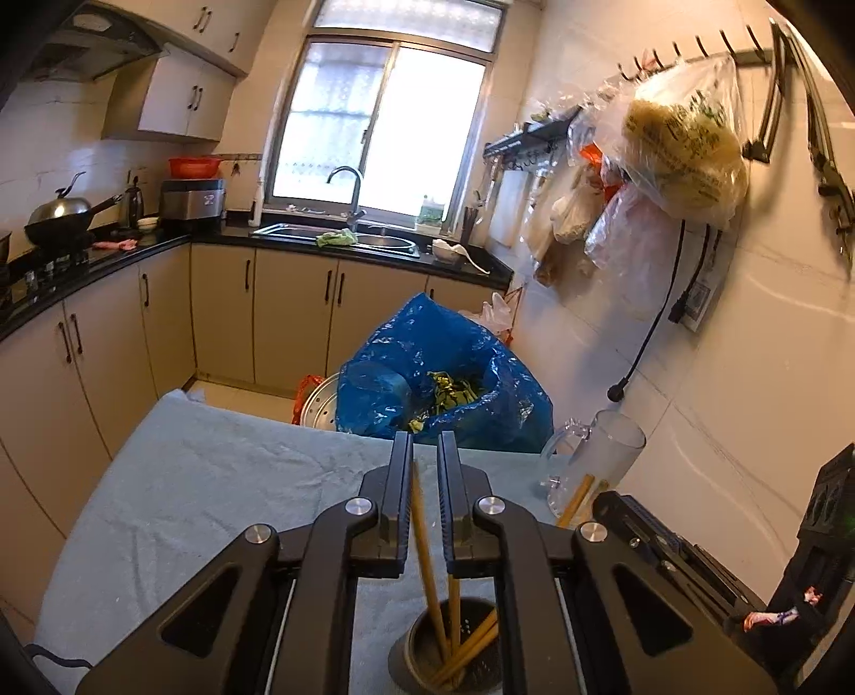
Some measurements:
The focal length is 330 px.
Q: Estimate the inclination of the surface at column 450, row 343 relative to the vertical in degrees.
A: 5
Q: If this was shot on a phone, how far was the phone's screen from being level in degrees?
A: 65
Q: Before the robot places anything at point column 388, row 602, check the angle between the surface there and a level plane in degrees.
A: 0
